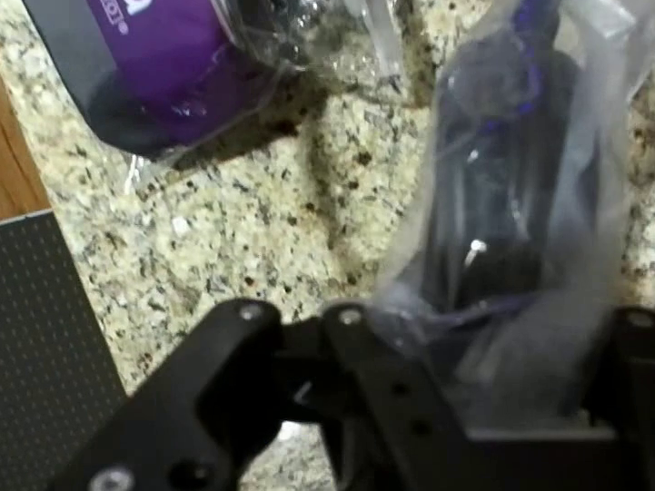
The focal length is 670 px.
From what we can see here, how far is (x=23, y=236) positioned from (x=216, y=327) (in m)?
1.269

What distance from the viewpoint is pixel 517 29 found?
0.138m

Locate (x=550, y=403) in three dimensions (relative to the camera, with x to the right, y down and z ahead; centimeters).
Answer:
(3.6, 2.6, 11.0)

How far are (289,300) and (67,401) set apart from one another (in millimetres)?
1166

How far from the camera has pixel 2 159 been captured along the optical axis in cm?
121.3

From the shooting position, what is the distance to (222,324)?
0.390ft

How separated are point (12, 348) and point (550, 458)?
1.418 metres

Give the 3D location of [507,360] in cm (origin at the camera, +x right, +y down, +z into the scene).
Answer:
(3.2, 2.1, 12.1)

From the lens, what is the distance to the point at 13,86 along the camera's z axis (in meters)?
0.328

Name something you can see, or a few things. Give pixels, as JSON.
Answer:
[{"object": "wrinkled clear plastic bag", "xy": [521, 179]}]

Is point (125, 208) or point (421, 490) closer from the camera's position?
point (421, 490)

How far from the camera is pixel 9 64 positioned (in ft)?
1.064

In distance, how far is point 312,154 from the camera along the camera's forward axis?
1.113ft

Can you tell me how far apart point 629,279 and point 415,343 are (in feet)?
0.950

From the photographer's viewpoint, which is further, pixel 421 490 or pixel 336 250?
pixel 336 250

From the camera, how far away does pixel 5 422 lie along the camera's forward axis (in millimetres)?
1388

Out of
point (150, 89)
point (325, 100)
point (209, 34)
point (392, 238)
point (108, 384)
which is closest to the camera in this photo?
point (209, 34)

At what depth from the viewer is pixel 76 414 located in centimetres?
138.3
